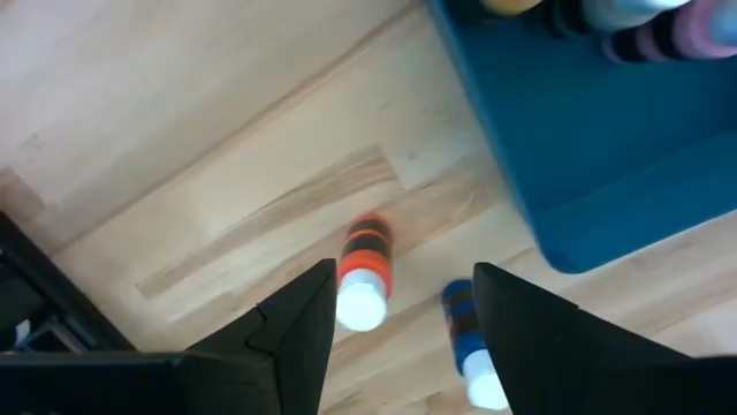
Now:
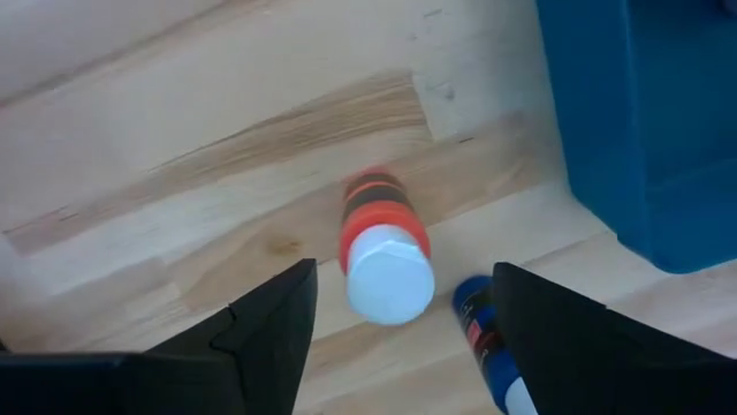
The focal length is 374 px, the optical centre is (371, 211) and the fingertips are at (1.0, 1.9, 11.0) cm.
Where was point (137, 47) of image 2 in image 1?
[198, 159]
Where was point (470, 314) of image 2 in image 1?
[448, 311]
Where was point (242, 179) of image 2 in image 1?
[277, 233]
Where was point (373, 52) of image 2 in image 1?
[351, 136]
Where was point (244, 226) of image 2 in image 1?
[284, 264]
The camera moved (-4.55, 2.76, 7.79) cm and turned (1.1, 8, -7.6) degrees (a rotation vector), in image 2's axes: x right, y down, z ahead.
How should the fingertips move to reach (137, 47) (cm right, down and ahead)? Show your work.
In image 1: (198, 159)
Lens distortion: small
With the camera's turn undone = (198, 159) rotated by (-1.1, -8, 7.6) degrees = (140, 135)
Disparity in y = 135 - 47 = 88 px
Pixels from centre = 135 - 211 = -76 px
Depth = (focal length * move down - pixels from centre * move ahead) / disparity = (374 * 2.76 - (-76) * 7.79) / 88 = (1032.24 - (-592.04)) / 88 = 1624.28 / 88 = 18.5 cm
Right of the camera: about -11.8 cm
Down from the camera: about -8.1 cm
From the fingertips = (right, down, depth) - fingertips = (-11.8, -8.1, 18.5) - (1.0, 1.9, 11.0) = (-12.8, -10.0, 7.5) cm
Is that point where the fingertips would close? no
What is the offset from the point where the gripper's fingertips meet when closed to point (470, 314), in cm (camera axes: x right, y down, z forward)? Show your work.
In image 1: (448, 311)
Lens distortion: small
With the camera's turn undone = (448, 311) rotated by (-1.1, -8, 7.6) degrees = (381, 323)
Disparity in x = 381 - 470 = -89 px
Pixels from centre = 381 - 371 = 10 px
Depth = (focal length * move right - pixels from centre * move ahead) / disparity = (374 * (-4.55) - 10 * 7.79) / (-89) = (-1701.7 - 77.9) / (-89) = -1779.6 / (-89) = 20.0 cm
Right of the camera = (x - centre x) * depth / focal length = (470 - 371) * 20.0 / 374 = 5.3 cm
Down from the camera = (y - centre y) * depth / focal length = (314 - 211) * 20.0 / 374 = 5.5 cm
From the fingertips = (right, down, depth) - fingertips = (5.3, 5.5, 20.0) - (1.0, 1.9, 11.0) = (4.3, 3.6, 9.0) cm
Is that point where the fingertips would close? no
